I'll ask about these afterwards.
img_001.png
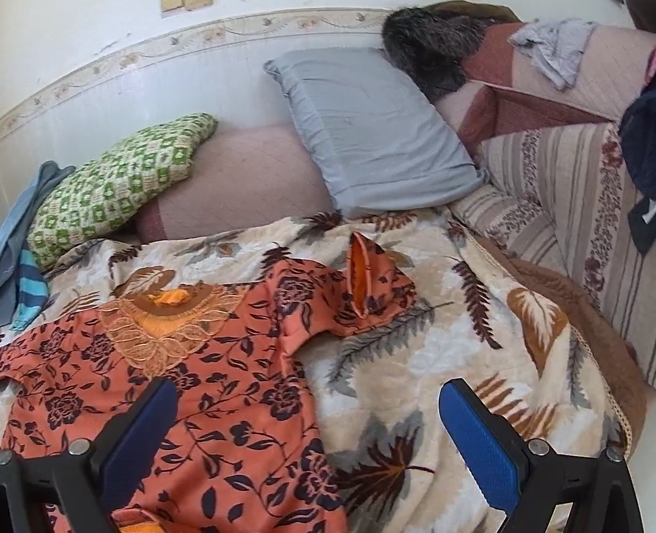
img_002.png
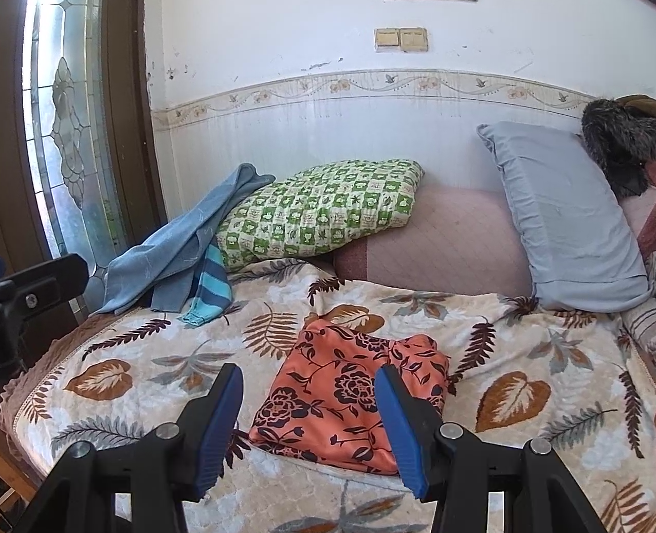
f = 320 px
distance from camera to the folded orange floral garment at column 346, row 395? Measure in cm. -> It's about 40.5 centimetres away.
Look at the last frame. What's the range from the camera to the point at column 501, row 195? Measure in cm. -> The point at column 501, row 195 sits about 85.1 centimetres away.
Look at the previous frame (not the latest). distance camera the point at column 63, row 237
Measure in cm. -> Roughly 57.5 centimetres.
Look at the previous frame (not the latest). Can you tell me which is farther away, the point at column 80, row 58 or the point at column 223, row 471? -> The point at column 80, row 58 is more distant.
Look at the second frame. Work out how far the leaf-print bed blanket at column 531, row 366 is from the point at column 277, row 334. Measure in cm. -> It comes to 50.6 centimetres.
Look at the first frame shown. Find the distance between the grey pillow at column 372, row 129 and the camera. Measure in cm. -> Estimated at 67.5 centimetres.
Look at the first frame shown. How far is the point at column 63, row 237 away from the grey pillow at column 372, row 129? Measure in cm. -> About 79.5 centimetres.
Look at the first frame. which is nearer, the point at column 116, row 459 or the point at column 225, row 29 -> It's the point at column 116, row 459.
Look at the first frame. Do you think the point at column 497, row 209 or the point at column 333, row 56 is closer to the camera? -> The point at column 497, row 209 is nearer the lens.
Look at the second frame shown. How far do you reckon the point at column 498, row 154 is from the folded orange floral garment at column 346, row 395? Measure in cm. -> About 77.0 centimetres.
